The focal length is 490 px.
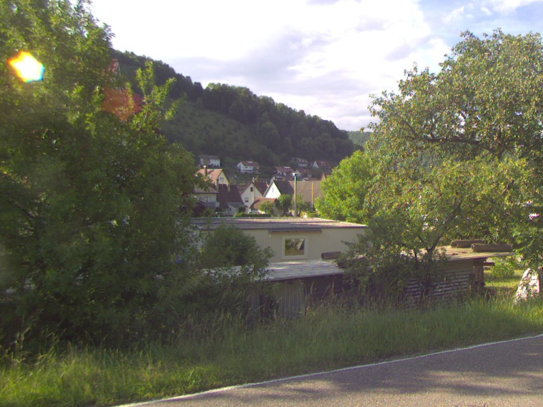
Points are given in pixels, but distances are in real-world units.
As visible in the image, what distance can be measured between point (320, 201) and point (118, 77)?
37.4 m

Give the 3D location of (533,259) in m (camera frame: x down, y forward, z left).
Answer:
(1.51, 12.65, -7.30)

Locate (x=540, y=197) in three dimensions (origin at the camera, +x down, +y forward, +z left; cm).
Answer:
(-15, 1086, -642)

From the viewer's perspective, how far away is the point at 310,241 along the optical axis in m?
19.2

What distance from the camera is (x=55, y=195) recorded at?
19.1ft

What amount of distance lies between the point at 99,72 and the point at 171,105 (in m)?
1.68

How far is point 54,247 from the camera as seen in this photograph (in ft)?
18.9

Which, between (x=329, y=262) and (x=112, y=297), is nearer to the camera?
(x=112, y=297)

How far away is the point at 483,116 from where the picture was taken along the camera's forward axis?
35.0ft

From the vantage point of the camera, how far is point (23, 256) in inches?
221

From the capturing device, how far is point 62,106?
19.4ft

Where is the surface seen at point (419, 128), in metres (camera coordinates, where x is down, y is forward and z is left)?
(-1.84, 12.02, -3.75)

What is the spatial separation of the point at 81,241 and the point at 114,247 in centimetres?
95

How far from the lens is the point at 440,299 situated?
327 inches

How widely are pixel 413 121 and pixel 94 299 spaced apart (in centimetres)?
972

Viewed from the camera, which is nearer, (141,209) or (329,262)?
(141,209)

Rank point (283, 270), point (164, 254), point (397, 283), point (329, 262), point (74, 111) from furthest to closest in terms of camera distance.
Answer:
point (329, 262), point (283, 270), point (397, 283), point (164, 254), point (74, 111)

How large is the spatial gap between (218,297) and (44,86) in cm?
333

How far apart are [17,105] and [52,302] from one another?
2268 mm

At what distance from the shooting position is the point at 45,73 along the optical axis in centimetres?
616

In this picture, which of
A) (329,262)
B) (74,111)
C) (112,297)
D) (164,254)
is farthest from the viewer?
(329,262)

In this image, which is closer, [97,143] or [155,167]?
[97,143]

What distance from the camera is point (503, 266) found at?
20.6 metres
